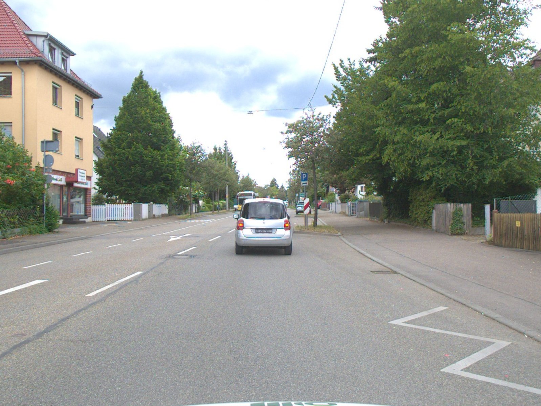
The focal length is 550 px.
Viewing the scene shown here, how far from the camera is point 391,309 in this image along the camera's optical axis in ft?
26.3

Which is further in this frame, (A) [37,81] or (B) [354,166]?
(A) [37,81]

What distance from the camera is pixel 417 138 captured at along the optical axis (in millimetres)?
21998

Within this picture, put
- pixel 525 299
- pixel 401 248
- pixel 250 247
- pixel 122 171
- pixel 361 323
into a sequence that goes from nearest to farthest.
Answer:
pixel 361 323, pixel 525 299, pixel 250 247, pixel 401 248, pixel 122 171

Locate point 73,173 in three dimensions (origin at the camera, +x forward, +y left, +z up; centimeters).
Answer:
(3690, 1334, 193)

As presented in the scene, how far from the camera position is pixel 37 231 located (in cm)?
2483

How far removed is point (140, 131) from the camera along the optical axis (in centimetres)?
4889

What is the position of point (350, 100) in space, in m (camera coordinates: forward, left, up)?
(30.76, -4.48, 5.48)

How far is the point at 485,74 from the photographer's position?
69.3ft

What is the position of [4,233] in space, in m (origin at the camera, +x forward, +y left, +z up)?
(22.08, 10.82, -1.19)

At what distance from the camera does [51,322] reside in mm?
7076

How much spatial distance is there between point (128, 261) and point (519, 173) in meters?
16.4

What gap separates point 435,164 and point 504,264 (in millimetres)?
10805

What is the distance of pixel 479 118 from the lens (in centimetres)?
2222

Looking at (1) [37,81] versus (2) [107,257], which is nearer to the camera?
(2) [107,257]

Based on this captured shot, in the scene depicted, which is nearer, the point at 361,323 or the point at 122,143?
the point at 361,323

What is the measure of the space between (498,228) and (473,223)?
6.72 metres

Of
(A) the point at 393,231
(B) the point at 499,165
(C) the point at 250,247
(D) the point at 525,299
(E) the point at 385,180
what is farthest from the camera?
(E) the point at 385,180

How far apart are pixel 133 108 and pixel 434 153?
105 ft

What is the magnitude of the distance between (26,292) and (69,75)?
31.1m

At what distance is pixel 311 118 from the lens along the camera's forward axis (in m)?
27.6

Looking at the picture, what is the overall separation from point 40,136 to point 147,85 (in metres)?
18.6

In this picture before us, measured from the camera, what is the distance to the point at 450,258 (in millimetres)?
14221
